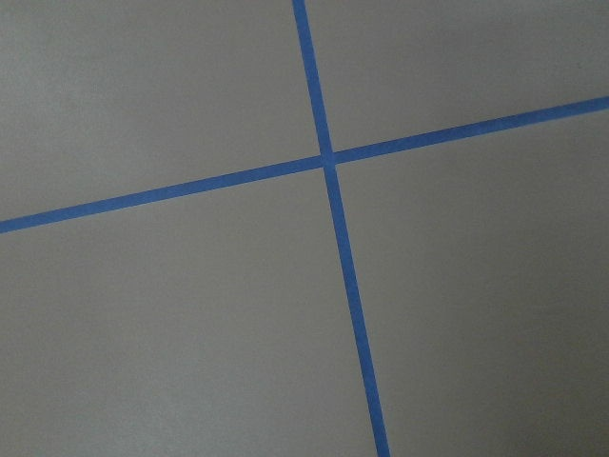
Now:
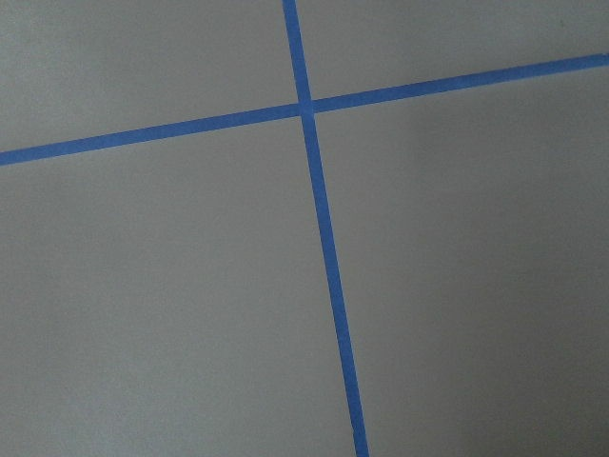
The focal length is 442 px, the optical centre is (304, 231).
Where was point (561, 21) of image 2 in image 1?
[579, 64]
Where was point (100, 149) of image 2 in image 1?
[139, 205]
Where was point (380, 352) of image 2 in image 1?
[406, 393]
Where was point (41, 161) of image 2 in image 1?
[87, 217]
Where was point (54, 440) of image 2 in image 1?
out of view
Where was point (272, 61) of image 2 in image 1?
[295, 117]
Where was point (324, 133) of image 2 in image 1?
[346, 183]
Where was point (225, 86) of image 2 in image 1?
[252, 142]
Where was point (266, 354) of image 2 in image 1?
[297, 394]
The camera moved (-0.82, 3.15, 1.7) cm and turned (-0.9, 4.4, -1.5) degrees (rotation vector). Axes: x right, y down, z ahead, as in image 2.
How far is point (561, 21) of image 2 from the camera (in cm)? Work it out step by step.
Match in image 1: (579, 64)
Lens distortion: small
Corrected for the turn = (579, 64) rotated by (0.9, -4.4, 1.5) degrees = (540, 70)
Parallax in y = 70 − 21 = 49 px
Pixels from centre = 70 − 231 = -161 px
Depth = (focal length × move down − pixels from centre × move ahead) / parallax = (442 × 3.15 − (-161) × 1.7) / 49 = (1392.3 − (-273.7)) / 49 = 1666 / 49 = 34.0 cm
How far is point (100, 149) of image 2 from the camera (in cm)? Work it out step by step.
Match in image 1: (139, 205)
Lens distortion: small
Corrected for the turn = (139, 205) rotated by (0.9, -4.4, 1.5) degrees = (100, 192)
Parallax in y = 192 − 149 = 43 px
Pixels from centre = 192 − 231 = -39 px
Depth = (focal length × move down − pixels from centre × move ahead) / parallax = (442 × 3.15 − (-39) × 1.7) / 43 = (1392.3 − (-66.3)) / 43 = 1458.6 / 43 = 33.9 cm
